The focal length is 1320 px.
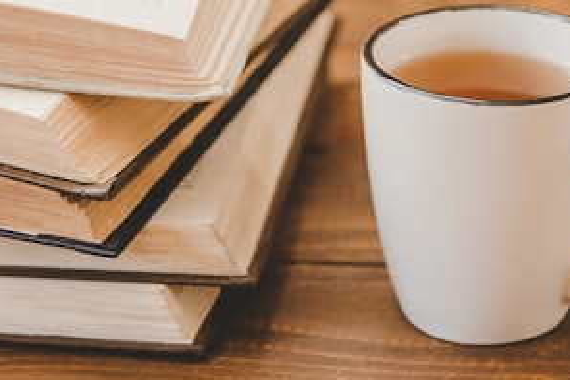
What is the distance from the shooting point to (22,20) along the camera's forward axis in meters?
0.53

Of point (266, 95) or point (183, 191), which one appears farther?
point (266, 95)

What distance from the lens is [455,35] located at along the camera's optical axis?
0.59 meters

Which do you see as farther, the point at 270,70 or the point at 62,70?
the point at 270,70

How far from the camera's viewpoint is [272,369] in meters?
0.57

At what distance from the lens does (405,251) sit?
569 millimetres

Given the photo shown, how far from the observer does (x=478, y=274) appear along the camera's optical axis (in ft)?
1.82

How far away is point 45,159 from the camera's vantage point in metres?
0.52

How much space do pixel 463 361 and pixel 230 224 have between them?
0.38 ft

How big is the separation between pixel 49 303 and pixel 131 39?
0.41 ft

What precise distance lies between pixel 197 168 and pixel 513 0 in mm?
421

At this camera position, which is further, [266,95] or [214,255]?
[266,95]

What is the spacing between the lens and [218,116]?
0.62 m

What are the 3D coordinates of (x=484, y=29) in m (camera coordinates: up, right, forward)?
(0.07, 0.09, 0.59)

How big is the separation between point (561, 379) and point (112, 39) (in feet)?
0.77

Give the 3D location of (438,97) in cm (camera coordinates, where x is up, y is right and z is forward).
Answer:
(4, 6, 51)

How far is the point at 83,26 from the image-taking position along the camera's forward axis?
1.73 feet

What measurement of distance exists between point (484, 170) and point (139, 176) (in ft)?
0.49

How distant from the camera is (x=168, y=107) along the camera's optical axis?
0.58 meters

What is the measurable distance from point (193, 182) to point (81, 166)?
2.8 inches

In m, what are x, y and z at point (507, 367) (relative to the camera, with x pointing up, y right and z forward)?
(-0.08, 0.09, 0.57)
